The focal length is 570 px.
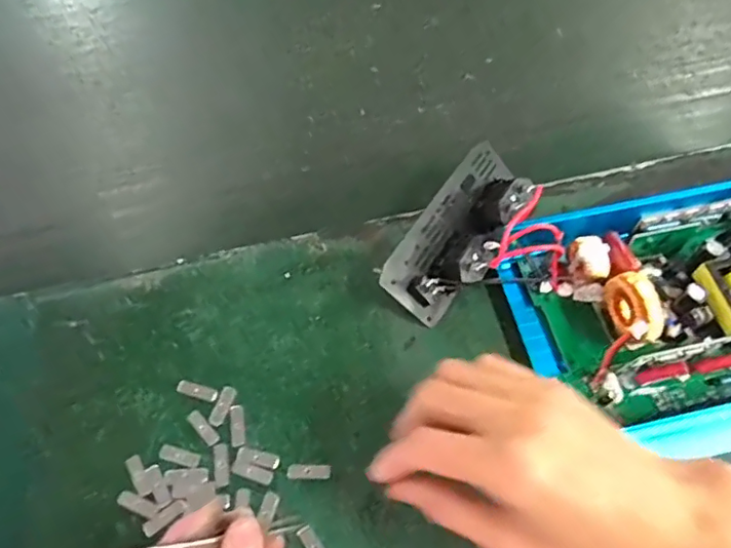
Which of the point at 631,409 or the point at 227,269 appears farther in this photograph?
the point at 227,269

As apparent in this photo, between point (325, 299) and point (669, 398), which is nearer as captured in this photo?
point (669, 398)

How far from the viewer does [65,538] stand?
0.335 metres

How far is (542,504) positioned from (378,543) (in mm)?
129

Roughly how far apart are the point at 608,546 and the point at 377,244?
24.5cm

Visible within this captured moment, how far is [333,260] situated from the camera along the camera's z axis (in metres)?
0.417

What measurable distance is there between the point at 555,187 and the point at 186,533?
1.177 ft

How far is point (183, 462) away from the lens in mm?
352

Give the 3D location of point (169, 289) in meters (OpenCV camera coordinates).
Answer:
(-0.140, 0.011, 0.408)

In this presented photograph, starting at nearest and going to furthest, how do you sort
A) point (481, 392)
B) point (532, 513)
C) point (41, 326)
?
point (532, 513), point (481, 392), point (41, 326)

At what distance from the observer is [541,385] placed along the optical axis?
27.3 cm

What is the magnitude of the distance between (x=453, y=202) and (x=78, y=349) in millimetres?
279

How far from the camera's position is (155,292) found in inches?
16.04

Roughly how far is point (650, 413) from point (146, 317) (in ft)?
1.093

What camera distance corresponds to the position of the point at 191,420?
1.196 feet

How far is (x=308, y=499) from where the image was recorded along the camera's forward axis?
13.41 inches

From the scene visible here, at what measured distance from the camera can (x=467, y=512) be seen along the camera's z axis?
0.263 metres

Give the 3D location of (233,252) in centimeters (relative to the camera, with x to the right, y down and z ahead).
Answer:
(-9.8, -1.6, 42.5)

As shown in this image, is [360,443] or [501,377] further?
[360,443]

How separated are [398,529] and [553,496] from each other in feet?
0.417

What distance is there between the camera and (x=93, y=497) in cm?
34.0

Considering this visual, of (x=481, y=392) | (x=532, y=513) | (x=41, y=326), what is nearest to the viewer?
(x=532, y=513)

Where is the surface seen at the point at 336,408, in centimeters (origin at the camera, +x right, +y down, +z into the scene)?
(-1.9, 8.6, 36.4)
